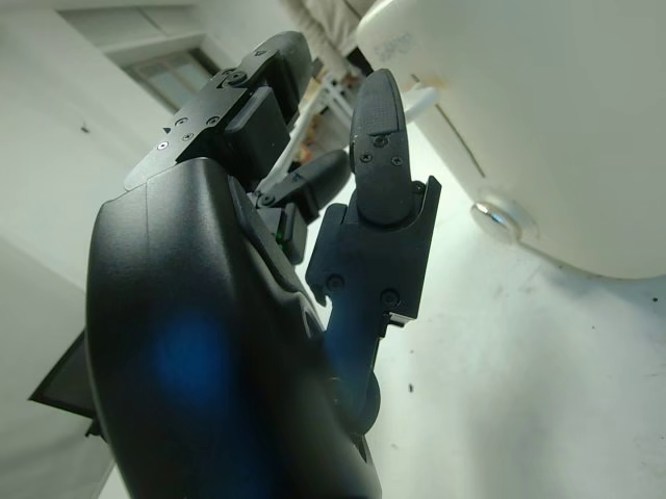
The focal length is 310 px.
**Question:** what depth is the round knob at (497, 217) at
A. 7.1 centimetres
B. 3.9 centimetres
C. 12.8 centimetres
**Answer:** C

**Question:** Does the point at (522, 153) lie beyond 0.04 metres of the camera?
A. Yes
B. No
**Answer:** A

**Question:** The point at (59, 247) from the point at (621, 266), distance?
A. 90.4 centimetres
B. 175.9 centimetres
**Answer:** B

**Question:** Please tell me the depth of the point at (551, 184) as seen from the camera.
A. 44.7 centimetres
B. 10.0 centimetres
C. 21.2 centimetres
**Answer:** B

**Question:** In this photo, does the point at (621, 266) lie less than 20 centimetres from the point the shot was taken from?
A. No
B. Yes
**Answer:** B

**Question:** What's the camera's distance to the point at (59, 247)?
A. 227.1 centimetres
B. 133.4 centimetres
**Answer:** B

